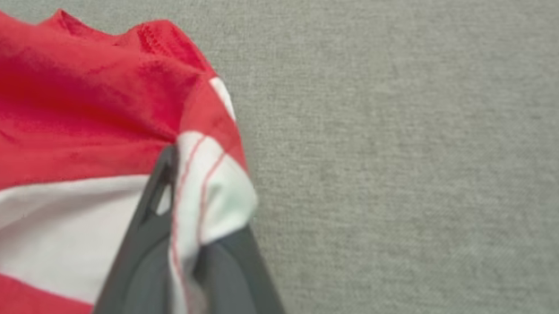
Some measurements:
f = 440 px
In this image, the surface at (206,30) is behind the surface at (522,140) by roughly 4.1 cm.
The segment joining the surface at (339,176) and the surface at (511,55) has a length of 9.8 cm.
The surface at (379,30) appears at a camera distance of 20.5 cm.
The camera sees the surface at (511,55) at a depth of 19.4 cm.
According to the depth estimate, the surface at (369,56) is 19.2 cm from the camera.
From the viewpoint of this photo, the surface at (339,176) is 15.0 cm away.
